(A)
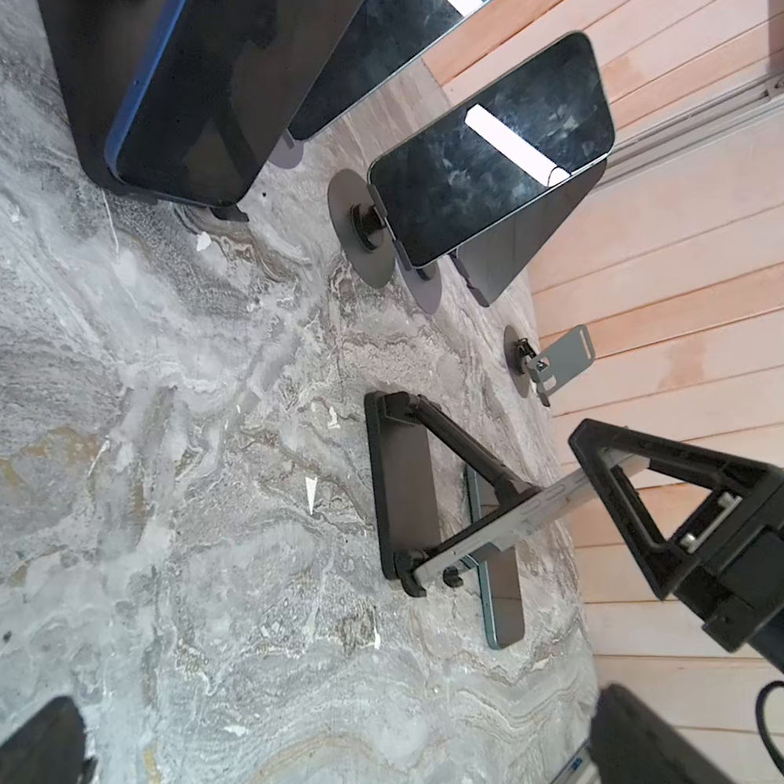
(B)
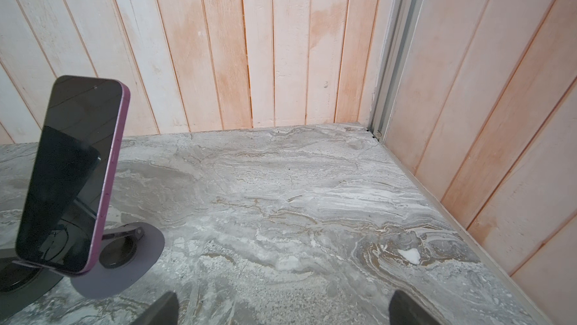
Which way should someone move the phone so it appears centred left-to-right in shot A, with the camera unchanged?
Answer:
left
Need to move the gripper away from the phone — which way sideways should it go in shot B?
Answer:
right
